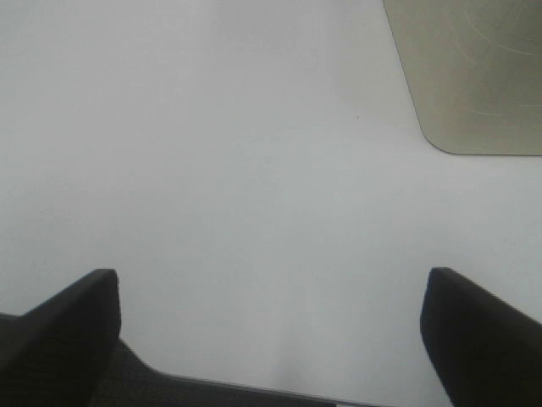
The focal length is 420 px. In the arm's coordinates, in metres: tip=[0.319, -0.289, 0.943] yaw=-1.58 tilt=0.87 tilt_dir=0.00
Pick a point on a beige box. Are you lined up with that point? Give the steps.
Beige box: pixel (471, 73)
Going straight down, the gripper lands at: (266, 375)
Offset right in the picture ≈ 0.164 m
Offset up in the picture ≈ 0.217 m
Picture right, in the arm's axes = (cos(yaw), sin(yaw)) = (cos(-1.58), sin(-1.58)) = (-0.009, -1.000)
Picture up, in the arm's axes = (-sin(yaw), cos(yaw)) = (1.000, -0.009)
Move = offset right × picture right + offset up × picture up = 0.164 × (-0.009, -1.000) + 0.217 × (1.000, -0.009) = (0.216, -0.166) m
Goal = tip + move = (0.319, -0.289) + (0.216, -0.166) = (0.535, -0.455) m
Length of the move = √(0.216² + (-0.166)²) = 0.272 m
Lined up (within 0.02 m)? 0.272 ≥ 0.02, so no
